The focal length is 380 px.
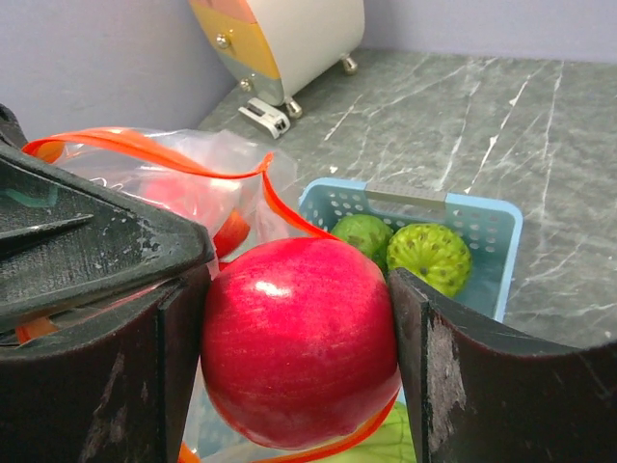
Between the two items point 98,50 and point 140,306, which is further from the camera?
point 98,50

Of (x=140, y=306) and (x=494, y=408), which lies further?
(x=140, y=306)

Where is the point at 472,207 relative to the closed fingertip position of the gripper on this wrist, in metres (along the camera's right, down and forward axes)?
(0.141, -0.035, 0.181)

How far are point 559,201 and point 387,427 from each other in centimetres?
30.0

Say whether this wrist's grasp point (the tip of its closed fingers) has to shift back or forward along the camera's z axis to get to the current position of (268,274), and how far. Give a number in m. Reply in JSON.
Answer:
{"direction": "back", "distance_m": 0.029}

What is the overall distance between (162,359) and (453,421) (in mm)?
73

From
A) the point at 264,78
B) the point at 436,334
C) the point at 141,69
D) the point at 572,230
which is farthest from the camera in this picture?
the point at 141,69

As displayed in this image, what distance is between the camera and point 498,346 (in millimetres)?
69

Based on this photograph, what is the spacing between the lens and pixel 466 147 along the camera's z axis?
47.6 cm

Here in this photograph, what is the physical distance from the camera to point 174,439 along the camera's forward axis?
0.108 m

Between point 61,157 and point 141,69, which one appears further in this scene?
point 141,69

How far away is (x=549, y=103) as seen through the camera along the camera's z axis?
1.549 ft

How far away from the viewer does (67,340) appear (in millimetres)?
76

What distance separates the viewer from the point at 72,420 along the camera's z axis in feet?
0.210

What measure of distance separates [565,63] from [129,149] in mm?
577

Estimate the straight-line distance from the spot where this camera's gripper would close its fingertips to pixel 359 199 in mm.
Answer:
255

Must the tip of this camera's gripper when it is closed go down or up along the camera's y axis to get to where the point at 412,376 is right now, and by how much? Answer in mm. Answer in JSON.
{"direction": "down", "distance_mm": 29}

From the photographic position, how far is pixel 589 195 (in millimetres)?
389

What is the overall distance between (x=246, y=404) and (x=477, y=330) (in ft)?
0.224

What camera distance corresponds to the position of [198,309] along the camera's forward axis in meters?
0.130

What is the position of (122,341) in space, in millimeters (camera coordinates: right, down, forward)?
(-41, 24, 80)

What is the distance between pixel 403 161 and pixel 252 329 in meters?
0.423

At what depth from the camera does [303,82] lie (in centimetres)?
57.5

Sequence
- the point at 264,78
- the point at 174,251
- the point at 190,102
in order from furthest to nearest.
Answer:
the point at 190,102
the point at 264,78
the point at 174,251

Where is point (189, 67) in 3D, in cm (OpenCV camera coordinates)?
(-23.2, -29.7, 69.2)

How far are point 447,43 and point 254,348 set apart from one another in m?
0.615

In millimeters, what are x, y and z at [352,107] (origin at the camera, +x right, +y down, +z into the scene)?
(57, -189, 591)
